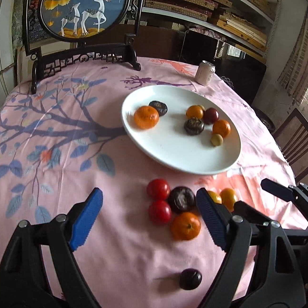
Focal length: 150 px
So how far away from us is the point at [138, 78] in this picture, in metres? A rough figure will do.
0.41 m
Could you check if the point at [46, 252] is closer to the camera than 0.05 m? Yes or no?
No
